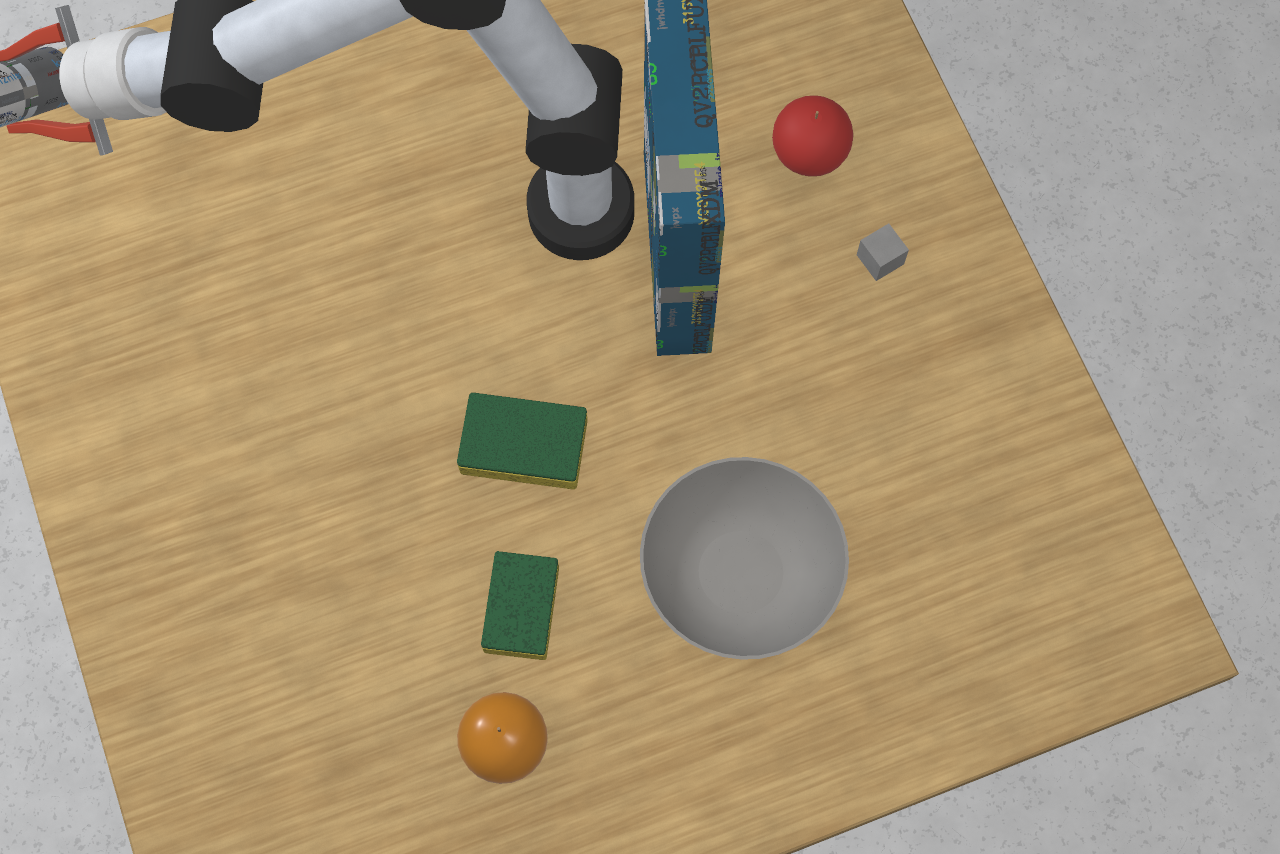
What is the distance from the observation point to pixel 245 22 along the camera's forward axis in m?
1.361

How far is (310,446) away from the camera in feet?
5.309

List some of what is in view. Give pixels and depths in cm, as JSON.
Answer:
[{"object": "block", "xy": [882, 252], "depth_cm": 164.7}, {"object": "box", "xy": [682, 175], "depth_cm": 140.0}]

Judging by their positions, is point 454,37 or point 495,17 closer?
point 495,17

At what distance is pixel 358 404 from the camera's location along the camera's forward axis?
5.353ft

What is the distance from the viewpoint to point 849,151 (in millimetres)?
1679

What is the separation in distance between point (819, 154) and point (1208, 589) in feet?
3.247

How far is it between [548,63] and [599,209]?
252mm

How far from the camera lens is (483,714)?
1473mm

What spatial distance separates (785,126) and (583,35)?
0.240 metres

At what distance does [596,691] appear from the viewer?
1545 millimetres

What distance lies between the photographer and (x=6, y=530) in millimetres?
2342

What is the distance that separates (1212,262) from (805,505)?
45.32 inches

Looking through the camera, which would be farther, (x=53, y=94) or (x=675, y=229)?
(x=53, y=94)

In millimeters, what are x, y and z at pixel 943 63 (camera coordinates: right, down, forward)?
(436, -523, 2574)

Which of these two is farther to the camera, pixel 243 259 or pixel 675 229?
pixel 243 259

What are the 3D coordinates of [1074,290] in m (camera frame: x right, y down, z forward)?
(0.596, -0.187, 2.456)

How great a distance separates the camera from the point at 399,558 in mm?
1584
